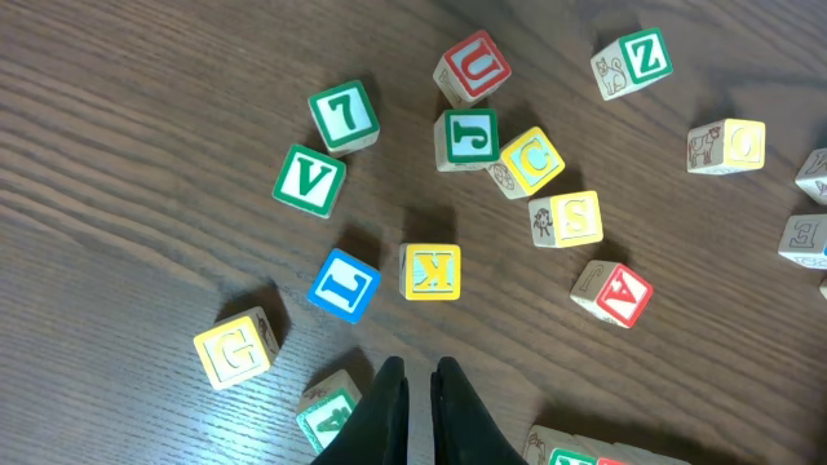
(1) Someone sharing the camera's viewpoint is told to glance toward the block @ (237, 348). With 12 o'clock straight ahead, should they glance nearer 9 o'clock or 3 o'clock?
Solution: 9 o'clock
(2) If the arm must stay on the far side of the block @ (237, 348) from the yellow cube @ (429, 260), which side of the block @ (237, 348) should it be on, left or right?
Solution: left
